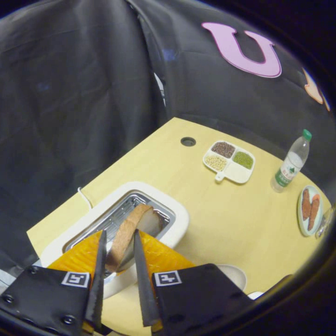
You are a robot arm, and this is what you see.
I'd like to know which is nearer the camera: the toaster at (x=147, y=196) or the divided dish at (x=230, y=161). Tell me briefly.
That's the toaster.
What's the camera's distance to point (x=16, y=107)? Tell me briefly.
27.9 cm, roughly.
So how far is the divided dish at (x=230, y=161) from the toaster at (x=147, y=196)? Tell me briefly.
~33.7 cm
Tell me the distance from the camera to point (x=21, y=206). Tell me briefly.
41.9 cm or so.
What's the camera's distance to point (x=236, y=108)? Tell me briefly.
It's about 56.3 cm away.
